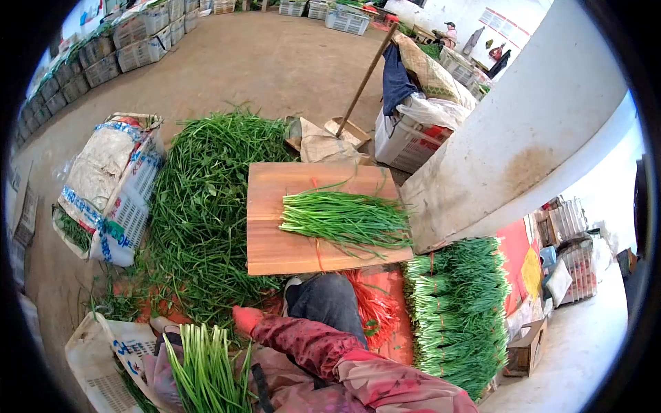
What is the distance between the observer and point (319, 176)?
740 mm

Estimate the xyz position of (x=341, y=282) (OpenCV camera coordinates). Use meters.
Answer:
(0.029, 0.169, 0.457)

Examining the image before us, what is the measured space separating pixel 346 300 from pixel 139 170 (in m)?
0.916

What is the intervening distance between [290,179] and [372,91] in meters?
1.591

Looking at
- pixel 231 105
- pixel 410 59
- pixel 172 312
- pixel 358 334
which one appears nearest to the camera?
pixel 358 334

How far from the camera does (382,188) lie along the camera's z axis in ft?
2.608

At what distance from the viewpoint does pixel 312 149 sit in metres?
1.088

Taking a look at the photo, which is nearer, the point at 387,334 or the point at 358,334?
the point at 358,334

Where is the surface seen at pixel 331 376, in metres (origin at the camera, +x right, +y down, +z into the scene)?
(0.006, 0.317, 0.305)

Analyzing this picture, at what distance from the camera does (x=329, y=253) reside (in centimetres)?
62.7

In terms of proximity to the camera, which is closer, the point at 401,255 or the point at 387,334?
the point at 401,255

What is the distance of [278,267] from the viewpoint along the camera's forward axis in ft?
1.916

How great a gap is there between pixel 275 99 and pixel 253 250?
1.177 m

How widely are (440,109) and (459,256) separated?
746mm

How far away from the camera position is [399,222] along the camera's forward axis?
71.7 cm

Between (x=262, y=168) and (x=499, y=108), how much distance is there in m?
0.899

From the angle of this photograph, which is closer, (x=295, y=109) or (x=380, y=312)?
(x=380, y=312)

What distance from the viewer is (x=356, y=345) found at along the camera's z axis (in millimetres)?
336

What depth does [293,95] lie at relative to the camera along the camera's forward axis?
1379mm

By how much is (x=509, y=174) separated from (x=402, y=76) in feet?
2.362

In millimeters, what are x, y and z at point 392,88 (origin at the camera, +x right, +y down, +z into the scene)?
(327, -614, 927)

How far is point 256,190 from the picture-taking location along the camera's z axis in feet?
2.142

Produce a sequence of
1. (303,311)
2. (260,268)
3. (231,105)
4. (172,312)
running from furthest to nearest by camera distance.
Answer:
(231,105)
(172,312)
(260,268)
(303,311)
